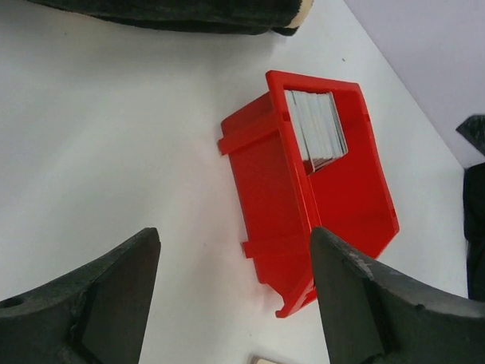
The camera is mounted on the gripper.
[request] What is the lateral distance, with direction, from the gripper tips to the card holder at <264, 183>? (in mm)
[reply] For the fingers to line up with the card holder at <264, 183>, the hand should shift 23 millimeters right.
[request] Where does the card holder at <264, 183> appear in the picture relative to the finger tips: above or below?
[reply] In the picture, the card holder at <264, 183> is above the finger tips.
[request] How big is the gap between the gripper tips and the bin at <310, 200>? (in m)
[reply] The distance from the fingertips to the bin at <310, 200> is 0.101 meters.
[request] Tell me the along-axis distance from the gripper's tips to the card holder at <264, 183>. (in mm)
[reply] Moving straight along its axis, the tool tip reaches the level of the card holder at <264, 183> after 93 millimeters.
